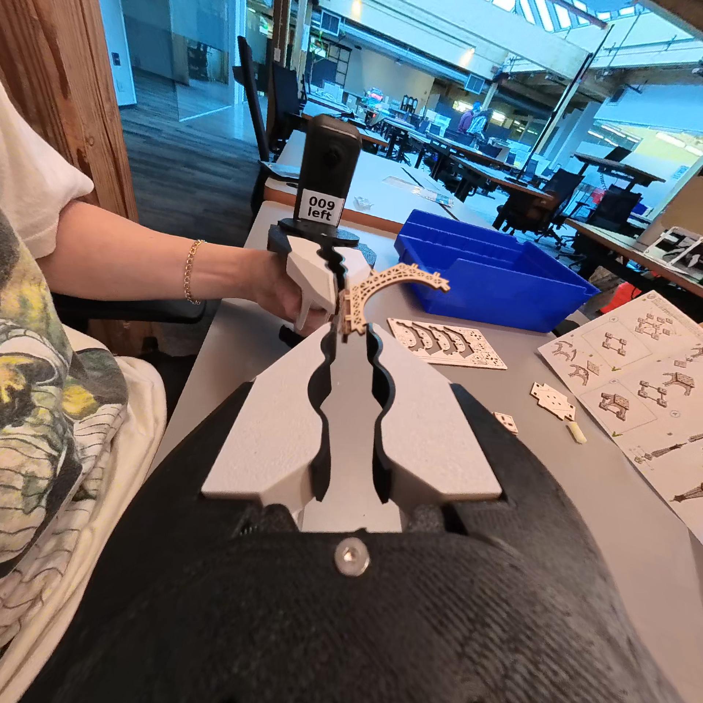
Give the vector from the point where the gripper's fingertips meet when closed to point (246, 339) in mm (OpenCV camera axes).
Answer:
(-115, 1, 171)

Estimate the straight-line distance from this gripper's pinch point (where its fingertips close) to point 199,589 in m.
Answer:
0.121

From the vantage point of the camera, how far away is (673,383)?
1.173ft

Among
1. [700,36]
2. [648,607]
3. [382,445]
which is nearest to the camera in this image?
[382,445]

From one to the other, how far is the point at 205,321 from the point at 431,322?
120.3 centimetres

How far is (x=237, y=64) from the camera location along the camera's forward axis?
479.9cm

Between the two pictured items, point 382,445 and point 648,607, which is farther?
point 648,607

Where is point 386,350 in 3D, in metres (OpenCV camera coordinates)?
(0.013, 0.000, 0.110)

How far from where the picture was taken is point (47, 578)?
6.68 inches

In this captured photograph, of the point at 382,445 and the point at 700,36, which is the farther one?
the point at 700,36

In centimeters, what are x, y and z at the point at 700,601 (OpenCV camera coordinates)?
(28.7, 20.6, 24.3)

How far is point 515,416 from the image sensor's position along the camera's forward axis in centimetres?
35.4

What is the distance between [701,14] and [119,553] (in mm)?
7293

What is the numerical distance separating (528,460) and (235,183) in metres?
3.614

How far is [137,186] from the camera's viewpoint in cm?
229.6

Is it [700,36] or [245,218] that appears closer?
[245,218]

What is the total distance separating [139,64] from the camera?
156.13 inches

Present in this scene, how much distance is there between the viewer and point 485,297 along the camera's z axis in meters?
0.471

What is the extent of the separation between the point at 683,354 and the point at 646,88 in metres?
7.885

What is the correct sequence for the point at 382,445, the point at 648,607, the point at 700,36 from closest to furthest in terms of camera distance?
the point at 382,445 → the point at 648,607 → the point at 700,36

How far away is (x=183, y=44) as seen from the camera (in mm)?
4011

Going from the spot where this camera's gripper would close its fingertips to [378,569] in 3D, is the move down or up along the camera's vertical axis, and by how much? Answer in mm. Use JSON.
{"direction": "down", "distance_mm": 50}

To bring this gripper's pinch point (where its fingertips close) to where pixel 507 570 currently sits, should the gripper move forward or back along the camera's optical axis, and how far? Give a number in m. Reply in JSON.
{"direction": "back", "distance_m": 0.105}

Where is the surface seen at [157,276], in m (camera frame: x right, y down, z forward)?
(-0.201, -0.078, 0.307)

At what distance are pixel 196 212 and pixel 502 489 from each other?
2730 mm

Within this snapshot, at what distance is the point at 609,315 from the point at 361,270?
0.442m

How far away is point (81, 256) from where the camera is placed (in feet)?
0.946
